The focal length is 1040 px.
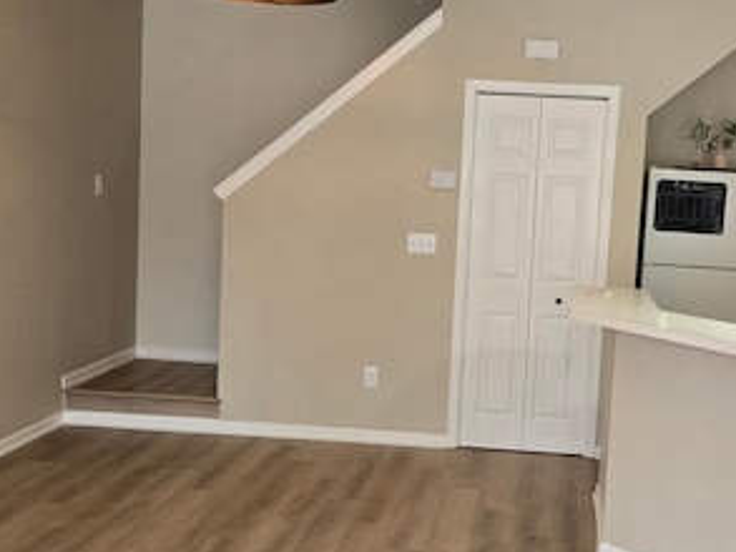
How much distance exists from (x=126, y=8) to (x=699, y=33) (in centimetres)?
346

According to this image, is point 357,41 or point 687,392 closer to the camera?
point 687,392

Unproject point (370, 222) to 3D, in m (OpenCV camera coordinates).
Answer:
(0.03, -0.30, 5.78)

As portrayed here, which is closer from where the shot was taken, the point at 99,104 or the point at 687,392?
the point at 687,392

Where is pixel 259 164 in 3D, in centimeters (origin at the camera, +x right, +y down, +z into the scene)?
(-57, -61, 582)

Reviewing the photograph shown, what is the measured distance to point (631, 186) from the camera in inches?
217

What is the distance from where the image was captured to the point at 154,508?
4755 millimetres

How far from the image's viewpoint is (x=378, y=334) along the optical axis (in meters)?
5.81

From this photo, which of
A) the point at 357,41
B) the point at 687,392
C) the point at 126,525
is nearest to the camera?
the point at 687,392

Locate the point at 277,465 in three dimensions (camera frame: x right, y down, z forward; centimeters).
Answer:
(-45, 98, 544)

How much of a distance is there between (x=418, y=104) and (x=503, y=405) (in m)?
1.73

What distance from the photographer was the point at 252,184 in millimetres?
5856

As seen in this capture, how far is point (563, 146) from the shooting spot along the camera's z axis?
219 inches

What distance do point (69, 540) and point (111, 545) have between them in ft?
0.59

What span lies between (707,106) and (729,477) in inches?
124

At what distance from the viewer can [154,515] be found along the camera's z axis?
4654 mm

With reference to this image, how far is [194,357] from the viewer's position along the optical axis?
23.1 feet

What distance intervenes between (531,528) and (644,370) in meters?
1.00

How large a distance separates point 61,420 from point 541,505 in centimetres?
283

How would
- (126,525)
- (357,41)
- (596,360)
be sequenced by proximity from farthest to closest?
(357,41), (596,360), (126,525)

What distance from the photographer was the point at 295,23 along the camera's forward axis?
6.68 meters

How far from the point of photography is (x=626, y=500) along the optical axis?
4.09 m

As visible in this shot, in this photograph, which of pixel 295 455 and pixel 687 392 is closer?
pixel 687 392
